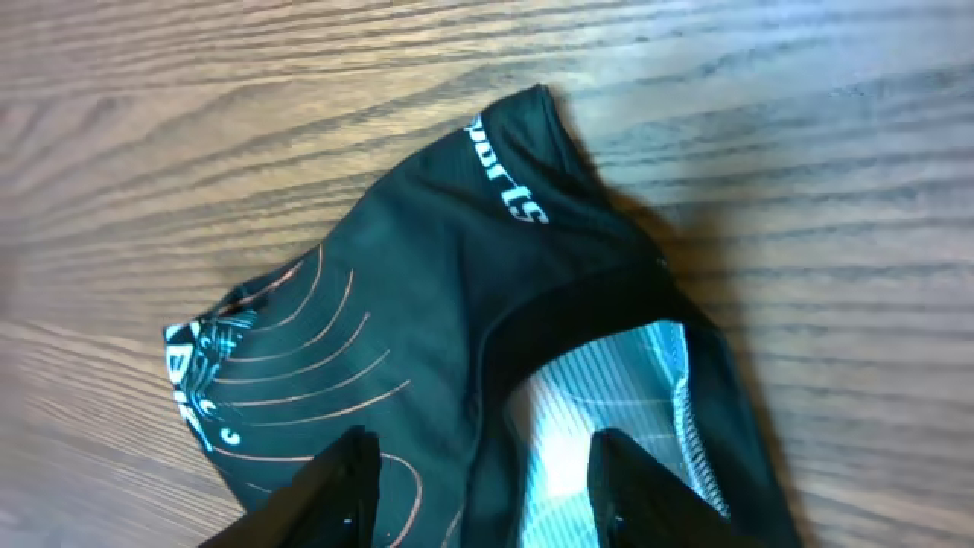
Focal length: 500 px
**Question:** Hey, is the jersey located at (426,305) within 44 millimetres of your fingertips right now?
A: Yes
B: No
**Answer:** B

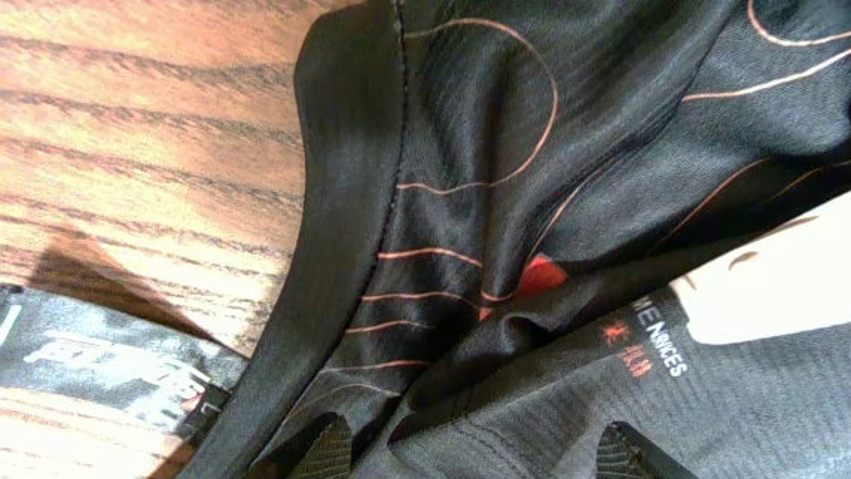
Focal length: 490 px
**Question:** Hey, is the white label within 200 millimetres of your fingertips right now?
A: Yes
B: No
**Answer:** A

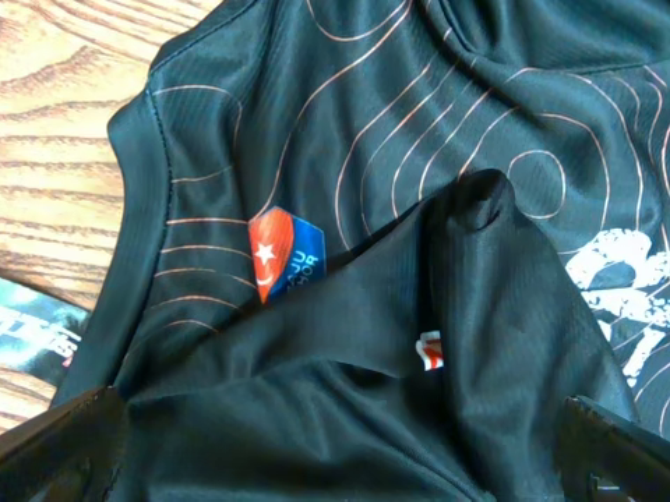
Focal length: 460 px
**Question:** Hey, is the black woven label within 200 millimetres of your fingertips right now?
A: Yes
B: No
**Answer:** A

